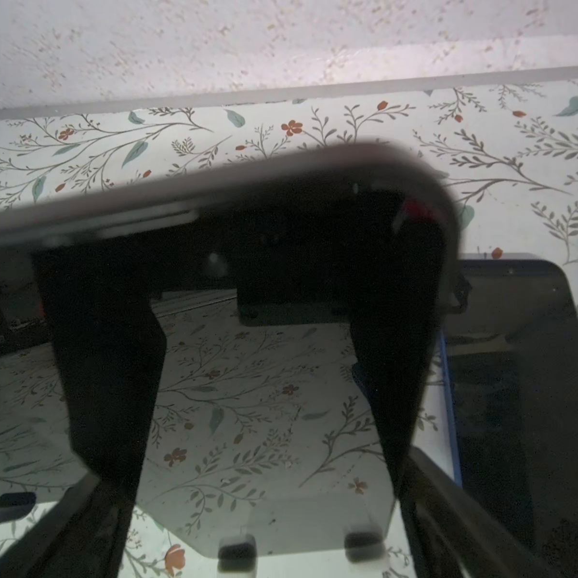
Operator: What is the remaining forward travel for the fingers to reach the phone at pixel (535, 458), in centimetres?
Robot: About 4.1 centimetres
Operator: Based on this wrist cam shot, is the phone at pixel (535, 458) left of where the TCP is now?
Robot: No
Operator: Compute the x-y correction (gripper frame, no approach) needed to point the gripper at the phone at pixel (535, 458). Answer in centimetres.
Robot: Right: 13.2 centimetres and down: 5.6 centimetres
